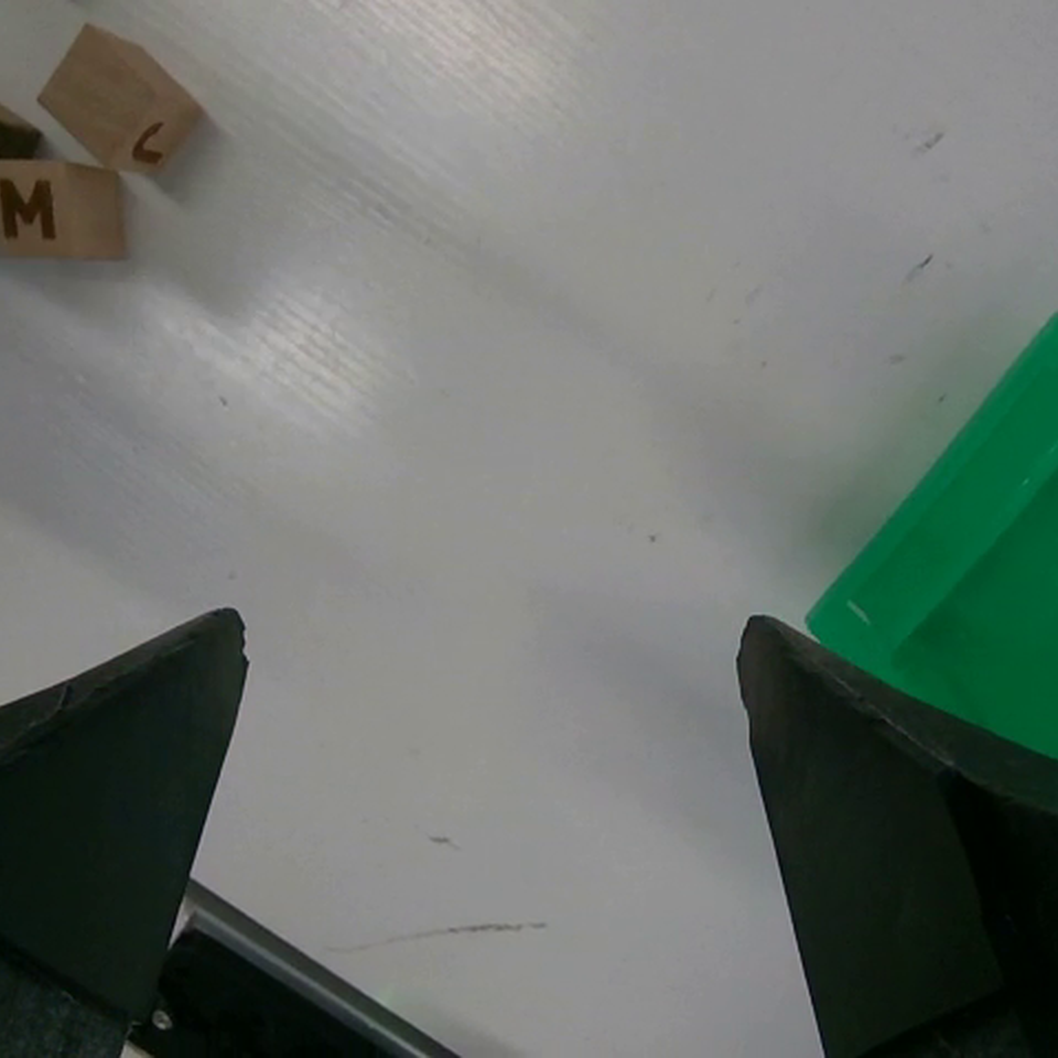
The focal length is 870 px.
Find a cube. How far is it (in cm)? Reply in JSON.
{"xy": [113, 98], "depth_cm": 26.3}
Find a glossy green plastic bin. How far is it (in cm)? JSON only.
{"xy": [1028, 596], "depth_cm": 29.5}
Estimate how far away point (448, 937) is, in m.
0.372
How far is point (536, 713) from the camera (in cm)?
33.5
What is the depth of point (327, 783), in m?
0.358
